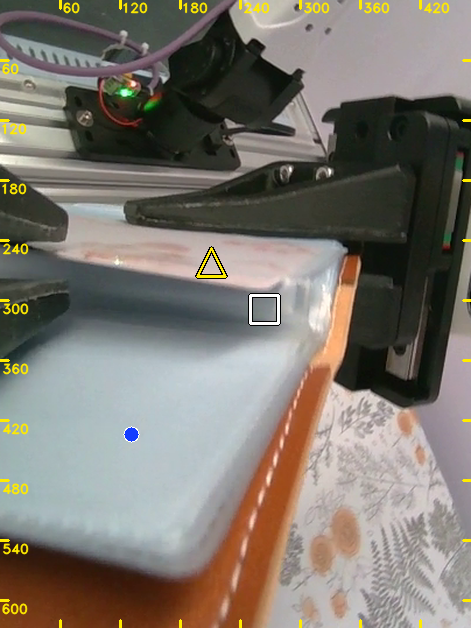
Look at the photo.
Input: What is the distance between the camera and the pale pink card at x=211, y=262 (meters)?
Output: In this image, the depth of the pale pink card at x=211, y=262 is roughly 0.100 m.
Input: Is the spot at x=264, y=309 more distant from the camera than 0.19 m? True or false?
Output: false
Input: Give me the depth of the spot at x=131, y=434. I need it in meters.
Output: The distance between the lens and the spot at x=131, y=434 is 0.068 m.
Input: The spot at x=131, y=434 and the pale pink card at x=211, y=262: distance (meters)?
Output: The direct distance between the spot at x=131, y=434 and the pale pink card at x=211, y=262 works out to 0.042 m.
